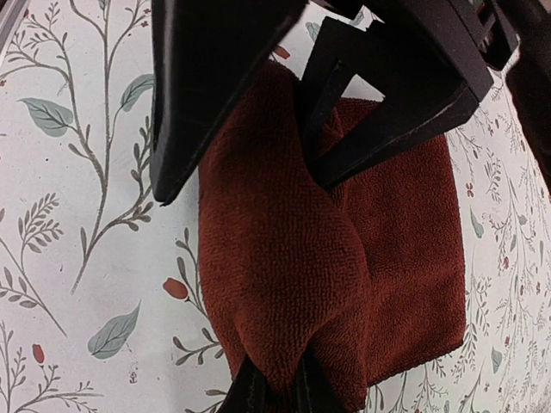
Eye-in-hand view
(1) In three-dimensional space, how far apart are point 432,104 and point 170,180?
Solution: 3.0in
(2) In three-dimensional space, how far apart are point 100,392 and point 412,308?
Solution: 6.2in
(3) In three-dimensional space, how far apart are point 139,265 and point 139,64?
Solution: 3.6in
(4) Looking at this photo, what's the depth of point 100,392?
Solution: 3.5in
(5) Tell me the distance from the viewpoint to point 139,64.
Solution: 4.7in
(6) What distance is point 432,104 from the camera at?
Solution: 2.8in
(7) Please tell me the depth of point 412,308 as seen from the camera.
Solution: 5.5in
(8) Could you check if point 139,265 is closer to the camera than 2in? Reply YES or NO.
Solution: NO
